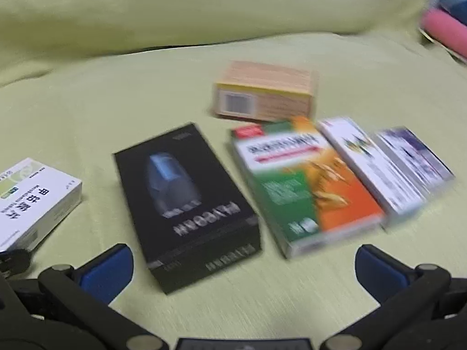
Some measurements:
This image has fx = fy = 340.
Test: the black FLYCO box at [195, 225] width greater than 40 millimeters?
Yep.

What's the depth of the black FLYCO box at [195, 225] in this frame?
21.5 centimeters.

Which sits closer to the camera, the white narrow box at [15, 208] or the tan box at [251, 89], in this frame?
The white narrow box.

